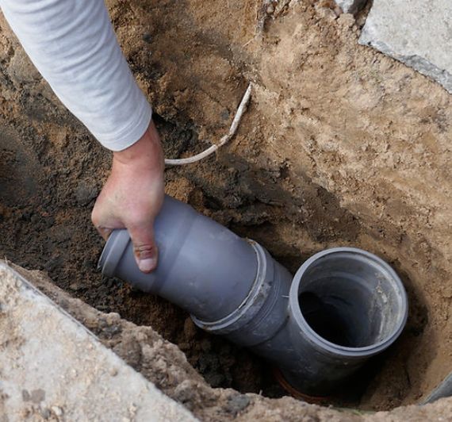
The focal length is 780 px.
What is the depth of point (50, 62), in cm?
65.7
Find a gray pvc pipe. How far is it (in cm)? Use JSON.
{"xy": [268, 297], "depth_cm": 87.1}
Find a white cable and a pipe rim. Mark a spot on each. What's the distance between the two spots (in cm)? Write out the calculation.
White cable: pixel (222, 140), depth ~ 91.8 cm
Pipe rim: pixel (328, 343), depth ~ 84.3 cm
Offset in the image plane ~ 25.4 cm
Depth offset = 91.8 - 84.3 = 7.5 cm
Straight-line distance = sqrt(offset in the image plane**2 + depth offset**2) = sqrt(25.4**2 + 7.5**2) = 26.5 cm
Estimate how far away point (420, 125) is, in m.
0.754
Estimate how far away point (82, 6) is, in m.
0.643
